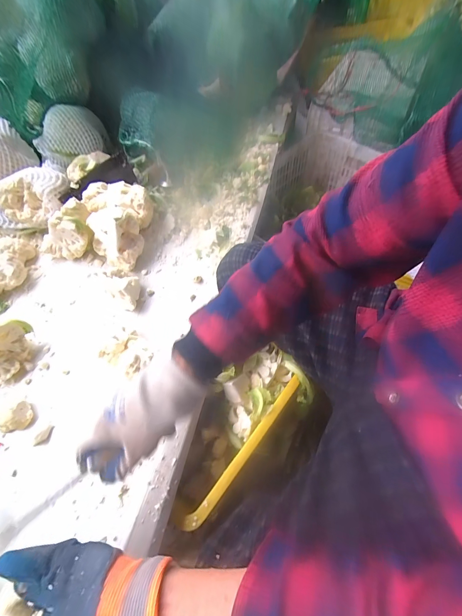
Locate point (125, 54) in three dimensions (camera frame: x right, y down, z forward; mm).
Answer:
(-306, -734, 824)

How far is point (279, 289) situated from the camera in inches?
11.22

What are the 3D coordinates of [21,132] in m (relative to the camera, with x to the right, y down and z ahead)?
(-0.499, -0.417, 0.678)

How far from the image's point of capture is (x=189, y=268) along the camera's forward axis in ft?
2.01

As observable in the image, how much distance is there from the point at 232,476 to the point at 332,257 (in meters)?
0.39

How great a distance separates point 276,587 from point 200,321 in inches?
9.61

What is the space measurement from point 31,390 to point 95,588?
31.9cm

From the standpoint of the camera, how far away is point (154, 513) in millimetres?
394

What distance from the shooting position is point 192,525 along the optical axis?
0.42 m

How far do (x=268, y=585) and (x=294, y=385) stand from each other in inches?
12.36

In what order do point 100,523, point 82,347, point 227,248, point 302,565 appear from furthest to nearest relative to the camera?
point 227,248 → point 82,347 → point 100,523 → point 302,565

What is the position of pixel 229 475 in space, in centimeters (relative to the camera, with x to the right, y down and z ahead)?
(-0.3, 27.1, 46.1)

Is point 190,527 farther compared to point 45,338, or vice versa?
point 45,338

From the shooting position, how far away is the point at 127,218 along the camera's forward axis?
0.56 m

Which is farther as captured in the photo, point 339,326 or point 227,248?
point 227,248

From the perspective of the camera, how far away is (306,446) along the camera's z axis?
27.34 inches

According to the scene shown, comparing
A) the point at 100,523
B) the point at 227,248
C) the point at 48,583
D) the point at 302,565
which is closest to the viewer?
the point at 302,565

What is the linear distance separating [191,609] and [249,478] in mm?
452

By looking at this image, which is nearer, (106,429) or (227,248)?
(106,429)

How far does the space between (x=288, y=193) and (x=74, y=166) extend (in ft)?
2.51

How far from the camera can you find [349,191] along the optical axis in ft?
0.80

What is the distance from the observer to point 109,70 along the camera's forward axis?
0.77m

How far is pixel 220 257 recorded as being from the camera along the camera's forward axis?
1.976 feet
